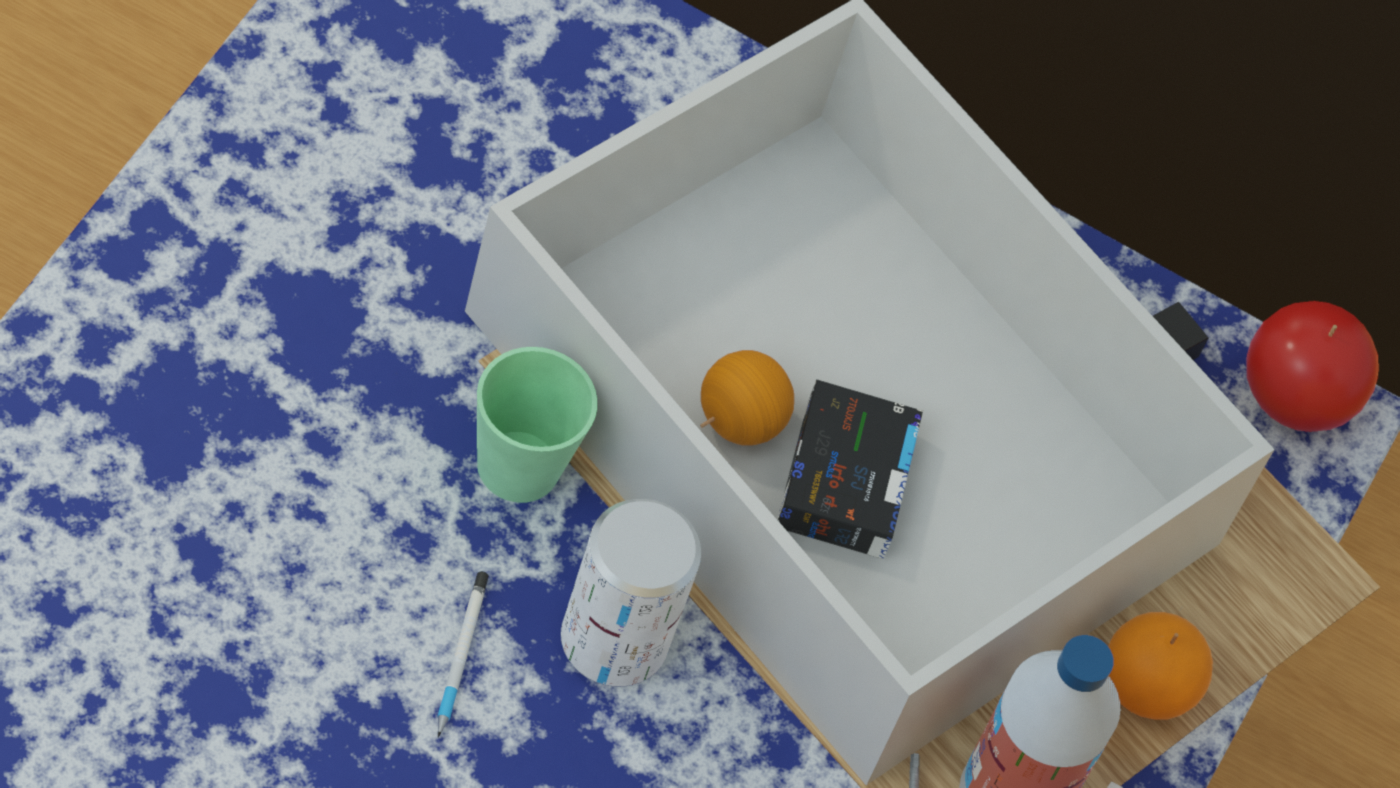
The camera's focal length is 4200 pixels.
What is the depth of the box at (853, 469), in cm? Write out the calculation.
Physical span ≈ 7.1 cm
Endpoints: (794, 454), (905, 483)
Apparent span = √((905 - 794)² + (483 - 454)²) = 115 px
Depth = focal length × physical span / apparent span = 4200 × 7.1 / 115 = 259.3 cm
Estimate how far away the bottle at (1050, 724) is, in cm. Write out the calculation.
Physical span ≈ 6.6 cm
Endpoints: (1001, 698), (1102, 751)
Apparent span = √((1102 - 1001)² + (751 - 698)²) = 114 px
Depth = focal length × physical span / apparent span = 4200 × 6.6 / 114 = 243.2 cm
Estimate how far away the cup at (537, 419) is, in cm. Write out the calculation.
Physical span ≈ 9.5 cm
Endpoints: (537, 347), (537, 499)
Apparent span = 499 - 347 = 152 px
Depth = focal length × physical span / apparent span = 4200 × 9.5 / 152 = 262.5 cm
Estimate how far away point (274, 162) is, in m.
2.689
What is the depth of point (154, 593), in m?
2.515
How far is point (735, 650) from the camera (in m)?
2.564
